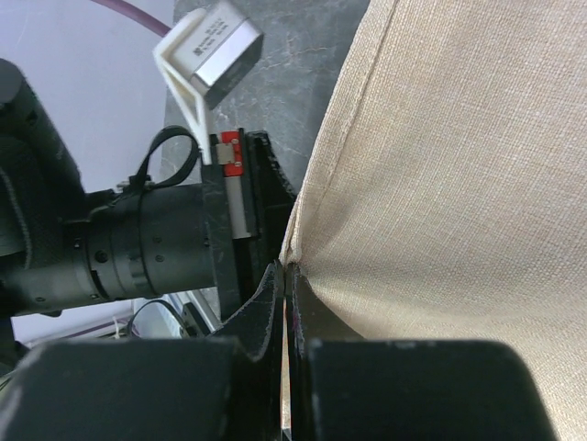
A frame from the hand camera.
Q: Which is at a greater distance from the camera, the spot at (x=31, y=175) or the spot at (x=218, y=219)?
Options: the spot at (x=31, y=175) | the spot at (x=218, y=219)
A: the spot at (x=218, y=219)
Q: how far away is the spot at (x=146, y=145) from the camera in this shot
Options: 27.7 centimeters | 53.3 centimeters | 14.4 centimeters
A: 53.3 centimeters
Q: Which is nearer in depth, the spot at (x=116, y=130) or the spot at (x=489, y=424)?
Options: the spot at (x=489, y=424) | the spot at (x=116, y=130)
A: the spot at (x=489, y=424)
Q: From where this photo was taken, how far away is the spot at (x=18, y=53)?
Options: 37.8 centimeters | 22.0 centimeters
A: 37.8 centimeters
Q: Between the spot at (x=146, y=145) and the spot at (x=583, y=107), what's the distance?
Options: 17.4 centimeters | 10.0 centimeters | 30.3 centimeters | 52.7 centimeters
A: 52.7 centimeters
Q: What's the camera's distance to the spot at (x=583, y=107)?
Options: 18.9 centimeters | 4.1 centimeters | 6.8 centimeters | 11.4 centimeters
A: 11.4 centimeters
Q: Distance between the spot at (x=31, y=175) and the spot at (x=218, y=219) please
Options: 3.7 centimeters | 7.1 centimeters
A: 7.1 centimeters
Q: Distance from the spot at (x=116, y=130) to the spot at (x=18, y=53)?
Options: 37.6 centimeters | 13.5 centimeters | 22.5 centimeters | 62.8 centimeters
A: 13.5 centimeters
